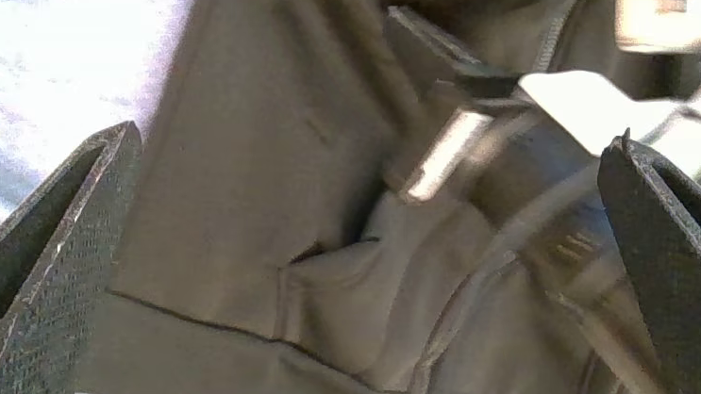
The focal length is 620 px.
The garment located at <303, 217> and the point at <456, 356>: which one is nearer to the camera? Return JSON. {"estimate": "garment located at <303, 217>"}
Compute the depth of the point at <75, 51> in camera coordinates. [cm] Return JSON. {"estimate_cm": 29.9}
Can you tell how far the point at <337, 310> is from the camera, in cm? Return JSON. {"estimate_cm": 36.4}
From where this photo was taken, how far away is the point at <364, 67>, in cm? Return JSON. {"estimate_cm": 34.8}
depth of the point at <653, 185>
[cm] Return JSON. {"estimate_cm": 10.5}
What distance is there between the point at <65, 101> and the garment located at <303, 217>, in cm? Return JSON. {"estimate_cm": 13.8}
